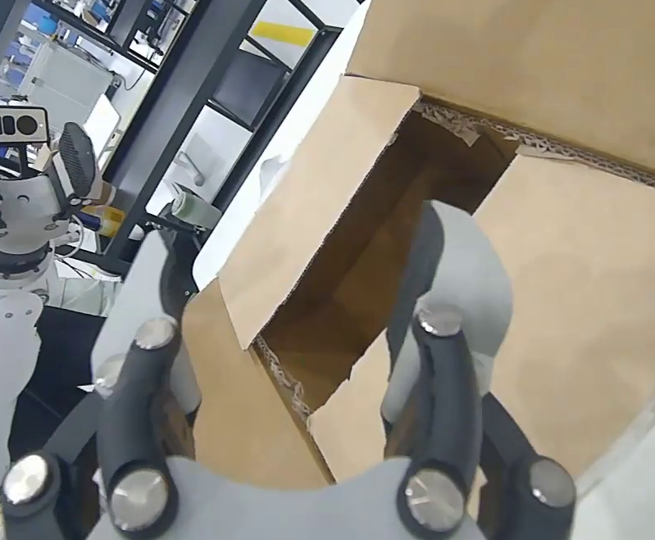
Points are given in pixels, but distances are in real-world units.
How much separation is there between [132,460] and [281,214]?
0.961 ft

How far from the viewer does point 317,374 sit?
13.74 inches

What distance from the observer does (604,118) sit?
18.9cm

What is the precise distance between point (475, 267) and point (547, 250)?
135 millimetres

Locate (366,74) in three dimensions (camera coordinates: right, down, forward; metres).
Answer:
(0.032, -0.162, 0.319)

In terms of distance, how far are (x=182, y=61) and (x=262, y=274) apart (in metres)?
0.813

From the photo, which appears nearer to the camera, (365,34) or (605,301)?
(605,301)

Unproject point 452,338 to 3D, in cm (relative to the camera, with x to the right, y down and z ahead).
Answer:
(2.5, 1.4, 8.5)

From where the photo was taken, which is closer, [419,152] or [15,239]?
[15,239]

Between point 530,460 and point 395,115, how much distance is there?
25.4cm

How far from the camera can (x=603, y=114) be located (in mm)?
189

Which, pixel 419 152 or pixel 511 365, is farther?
pixel 419 152

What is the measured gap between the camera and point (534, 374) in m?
0.196

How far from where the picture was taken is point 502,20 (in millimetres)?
225

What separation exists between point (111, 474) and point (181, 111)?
815 mm

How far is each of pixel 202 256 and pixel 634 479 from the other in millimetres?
657

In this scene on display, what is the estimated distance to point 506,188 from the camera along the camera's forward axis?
0.747 ft

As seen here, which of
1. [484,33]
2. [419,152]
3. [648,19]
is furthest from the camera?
[419,152]

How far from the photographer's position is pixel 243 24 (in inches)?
27.77

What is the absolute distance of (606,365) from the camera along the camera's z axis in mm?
180

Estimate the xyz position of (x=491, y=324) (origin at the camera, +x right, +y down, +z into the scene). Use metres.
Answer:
(0.036, 0.013, 0.093)

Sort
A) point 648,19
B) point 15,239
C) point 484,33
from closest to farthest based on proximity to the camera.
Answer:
point 648,19
point 484,33
point 15,239

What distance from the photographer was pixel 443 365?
0.081m
